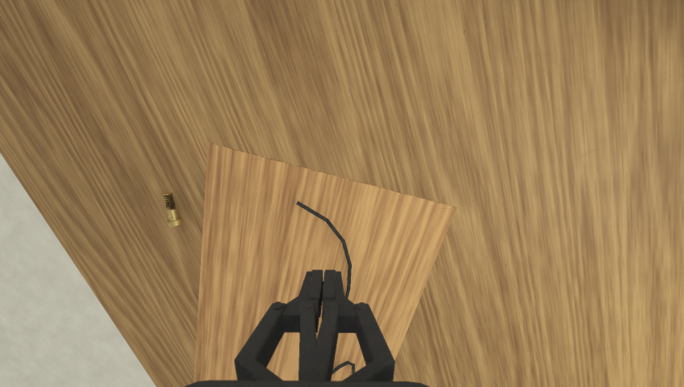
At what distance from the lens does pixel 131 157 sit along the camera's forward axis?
262 mm

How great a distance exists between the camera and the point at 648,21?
7.06 inches

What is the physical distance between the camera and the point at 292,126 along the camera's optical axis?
0.762 ft

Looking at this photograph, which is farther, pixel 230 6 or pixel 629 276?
pixel 629 276

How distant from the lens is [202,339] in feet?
1.07

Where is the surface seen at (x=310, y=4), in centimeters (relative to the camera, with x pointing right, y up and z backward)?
(-2.3, 13.9, -20.2)

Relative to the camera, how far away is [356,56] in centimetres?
20.9

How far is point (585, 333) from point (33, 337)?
240.5 centimetres

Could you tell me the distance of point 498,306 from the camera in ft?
0.85

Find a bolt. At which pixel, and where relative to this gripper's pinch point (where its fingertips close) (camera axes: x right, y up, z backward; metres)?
(172,210), offset (-0.152, 0.036, -0.094)

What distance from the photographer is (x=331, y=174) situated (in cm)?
24.1

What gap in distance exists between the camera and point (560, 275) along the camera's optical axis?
0.795 feet

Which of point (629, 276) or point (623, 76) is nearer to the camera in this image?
point (623, 76)

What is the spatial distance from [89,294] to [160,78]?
1676 mm

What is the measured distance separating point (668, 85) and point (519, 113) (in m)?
0.09

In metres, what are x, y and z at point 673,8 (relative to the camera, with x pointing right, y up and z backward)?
(0.212, 0.118, -0.176)

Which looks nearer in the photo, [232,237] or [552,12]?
[552,12]

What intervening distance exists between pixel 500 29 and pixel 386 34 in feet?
0.26
